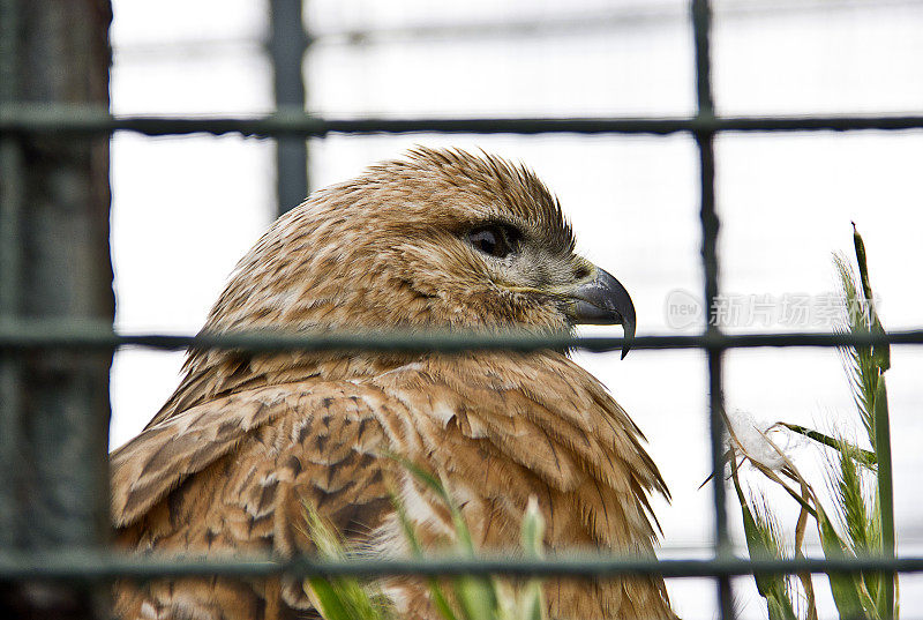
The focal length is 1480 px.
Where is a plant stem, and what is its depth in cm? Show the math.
Position in the image: (884, 488)
Endpoints: (882, 375), (891, 618)
Size in the image = √((891 − 882)² + (618 − 375)²) = 243 px
True size ≈ 5.5 cm
Depth = focal length × true size / size in the image = 1480 × 5.5 / 243 = 33.5 cm
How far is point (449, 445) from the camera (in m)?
0.427
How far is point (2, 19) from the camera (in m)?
0.310
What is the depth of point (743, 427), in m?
0.372
